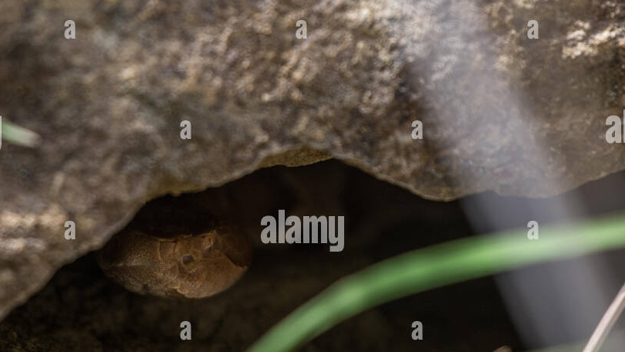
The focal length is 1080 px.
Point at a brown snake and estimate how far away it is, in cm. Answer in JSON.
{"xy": [179, 248], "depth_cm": 24.6}
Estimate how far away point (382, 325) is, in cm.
28.7
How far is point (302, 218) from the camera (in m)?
0.294
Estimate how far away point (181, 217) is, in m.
0.254
